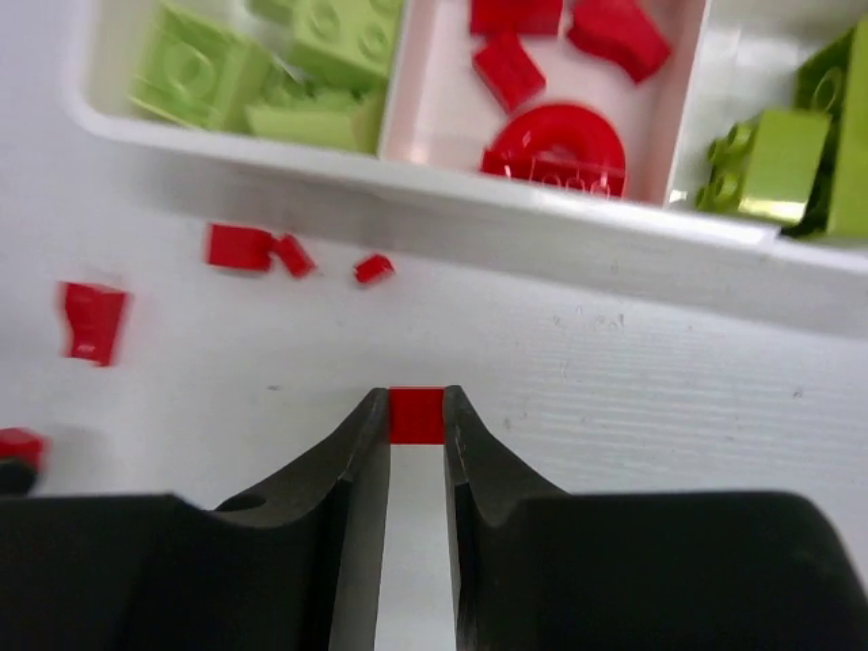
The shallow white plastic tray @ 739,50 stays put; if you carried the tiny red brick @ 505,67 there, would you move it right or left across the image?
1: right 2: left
1
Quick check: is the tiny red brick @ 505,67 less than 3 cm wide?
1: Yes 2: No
1
